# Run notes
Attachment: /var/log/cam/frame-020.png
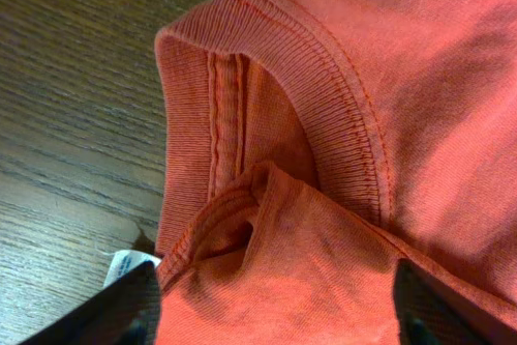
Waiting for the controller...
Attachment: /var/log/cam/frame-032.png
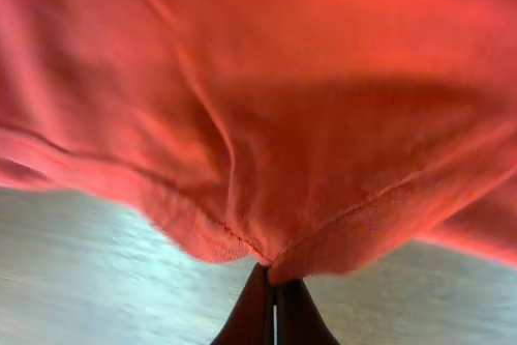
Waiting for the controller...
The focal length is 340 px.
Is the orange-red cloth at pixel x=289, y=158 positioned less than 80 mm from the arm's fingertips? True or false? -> True.
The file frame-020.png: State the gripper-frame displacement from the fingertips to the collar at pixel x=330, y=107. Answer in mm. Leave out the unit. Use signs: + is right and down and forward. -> 17, -40, 32
